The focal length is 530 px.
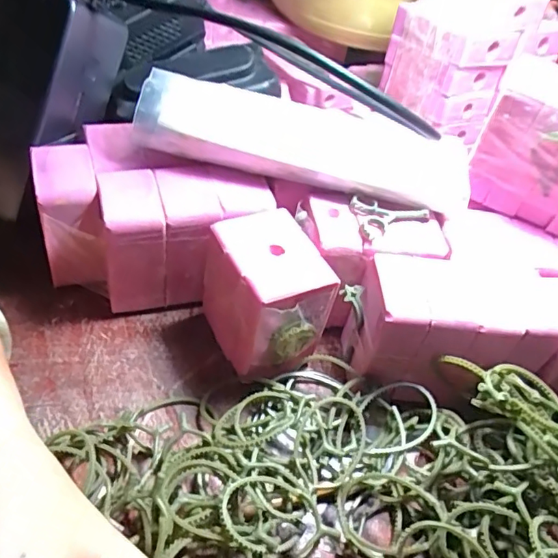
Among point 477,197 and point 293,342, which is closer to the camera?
point 293,342

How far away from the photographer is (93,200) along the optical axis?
0.267 meters

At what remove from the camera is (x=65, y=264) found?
0.947ft

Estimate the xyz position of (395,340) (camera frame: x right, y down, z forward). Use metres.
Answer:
(0.055, 0.029, 0.252)

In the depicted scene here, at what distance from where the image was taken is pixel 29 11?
28.7 centimetres

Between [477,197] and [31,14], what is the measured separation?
268mm

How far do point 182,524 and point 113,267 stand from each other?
0.437 feet

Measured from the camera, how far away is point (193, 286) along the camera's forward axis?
302 millimetres

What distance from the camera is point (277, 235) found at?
26.9 centimetres

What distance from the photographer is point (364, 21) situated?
414 mm

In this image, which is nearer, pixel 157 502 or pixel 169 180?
pixel 157 502

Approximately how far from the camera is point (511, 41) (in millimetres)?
350

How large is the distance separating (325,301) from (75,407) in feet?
0.442

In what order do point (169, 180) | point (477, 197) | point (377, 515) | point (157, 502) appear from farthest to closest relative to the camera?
1. point (477, 197)
2. point (169, 180)
3. point (377, 515)
4. point (157, 502)

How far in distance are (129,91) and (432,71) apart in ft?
0.646

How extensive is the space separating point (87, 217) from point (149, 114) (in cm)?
6.2

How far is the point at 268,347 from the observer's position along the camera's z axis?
0.262m

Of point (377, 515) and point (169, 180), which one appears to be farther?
point (169, 180)

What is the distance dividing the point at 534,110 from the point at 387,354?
0.142 metres

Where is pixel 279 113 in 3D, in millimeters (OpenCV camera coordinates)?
(0, -102, 331)

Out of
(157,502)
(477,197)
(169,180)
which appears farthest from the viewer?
(477,197)

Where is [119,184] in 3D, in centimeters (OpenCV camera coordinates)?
(-8.3, -4.9, 27.5)

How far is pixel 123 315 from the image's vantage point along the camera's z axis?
11.94 inches
